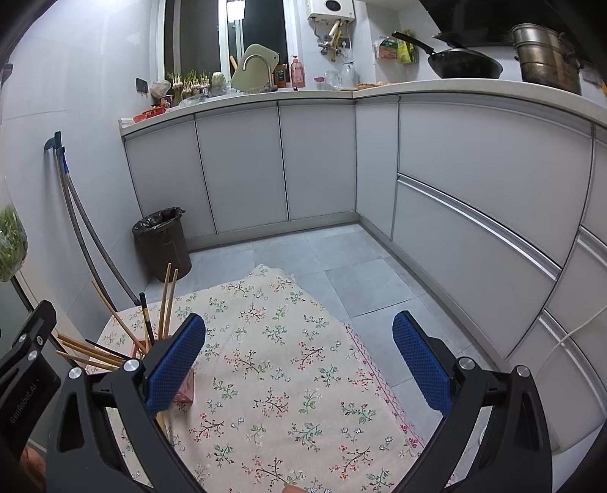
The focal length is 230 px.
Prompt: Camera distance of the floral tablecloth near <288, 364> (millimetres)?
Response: 364

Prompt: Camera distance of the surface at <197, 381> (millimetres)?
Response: 334

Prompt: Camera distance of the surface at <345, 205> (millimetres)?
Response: 1322

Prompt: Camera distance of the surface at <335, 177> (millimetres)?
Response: 1218

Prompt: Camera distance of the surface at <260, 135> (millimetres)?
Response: 1018

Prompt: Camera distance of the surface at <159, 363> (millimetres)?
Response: 69

